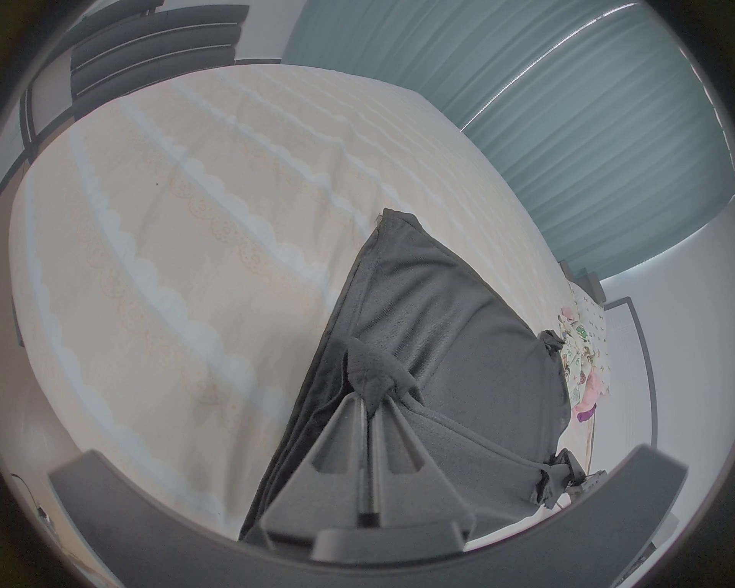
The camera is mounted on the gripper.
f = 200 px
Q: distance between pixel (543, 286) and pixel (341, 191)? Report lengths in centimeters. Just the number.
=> 65.1
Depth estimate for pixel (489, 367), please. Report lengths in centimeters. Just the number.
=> 19.8
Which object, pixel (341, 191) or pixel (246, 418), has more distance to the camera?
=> pixel (341, 191)
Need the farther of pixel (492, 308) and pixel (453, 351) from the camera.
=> pixel (492, 308)
